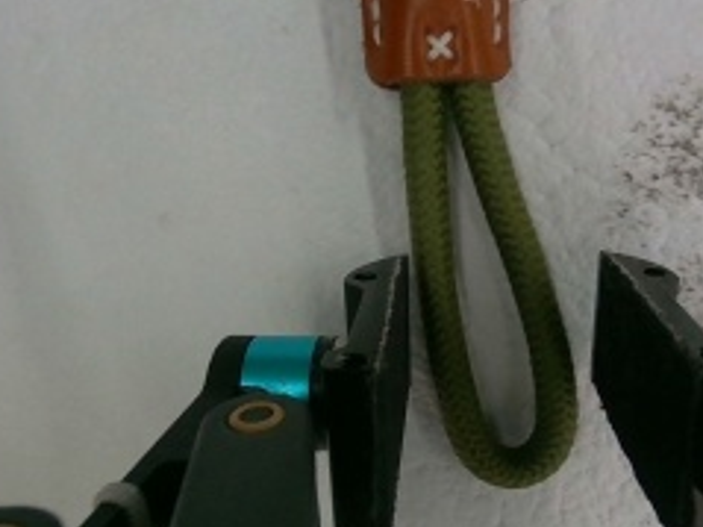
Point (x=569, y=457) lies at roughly 4 inches from the camera.
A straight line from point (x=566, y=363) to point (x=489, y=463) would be 1 inch long.
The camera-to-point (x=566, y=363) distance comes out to 4 inches.
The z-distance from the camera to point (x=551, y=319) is 4 inches.
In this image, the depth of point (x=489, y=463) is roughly 4 inches.
